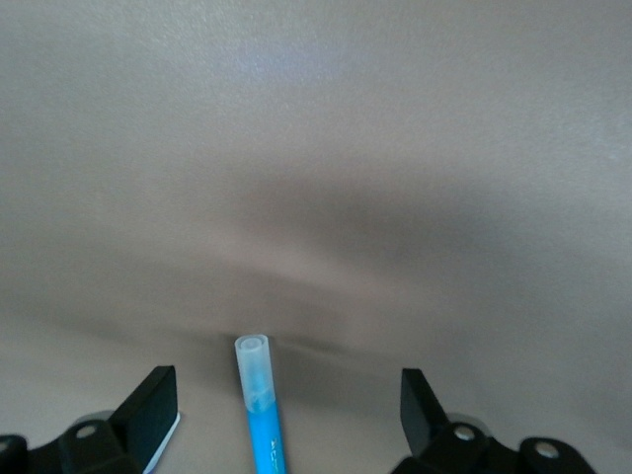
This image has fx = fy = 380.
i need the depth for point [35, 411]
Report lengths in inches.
7.9 inches
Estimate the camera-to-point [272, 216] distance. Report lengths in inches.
6.6 inches
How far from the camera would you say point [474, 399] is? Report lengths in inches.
7.5 inches
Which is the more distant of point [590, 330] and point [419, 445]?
point [590, 330]
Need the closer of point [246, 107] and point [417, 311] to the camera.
point [246, 107]
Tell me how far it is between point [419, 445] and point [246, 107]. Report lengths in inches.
5.4 inches
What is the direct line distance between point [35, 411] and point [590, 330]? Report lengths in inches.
11.2 inches
